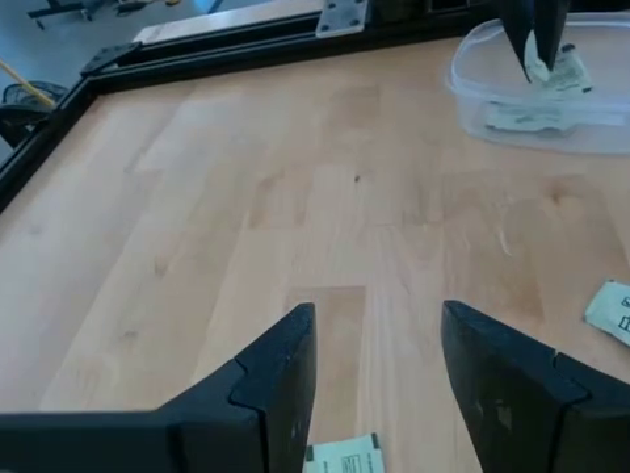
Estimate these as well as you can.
the tub at pixel 629,121 camera distance	0.282 m.
gripper-frame in-plane fingertip move to the tub at pixel 629,121	Right by 0.185 m; up by 0.034 m.
